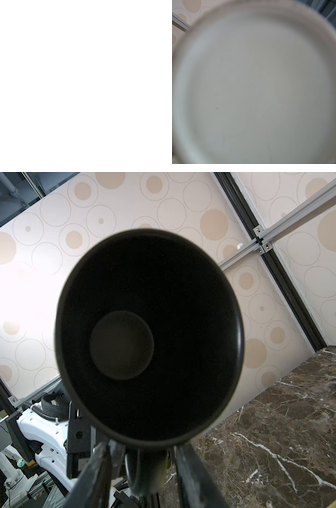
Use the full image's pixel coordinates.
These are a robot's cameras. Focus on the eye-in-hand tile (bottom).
- depth reading for the spot at (11, 197): 195.4 centimeters
- distance from camera to the spot at (311, 394): 61.7 centimeters
- how much farther the spot at (270, 350) is than the spot at (329, 380): 18.5 centimeters
- distance from camera to the spot at (238, 237): 77.0 centimeters
- more distant: the spot at (261, 325) or the spot at (34, 320): the spot at (261, 325)
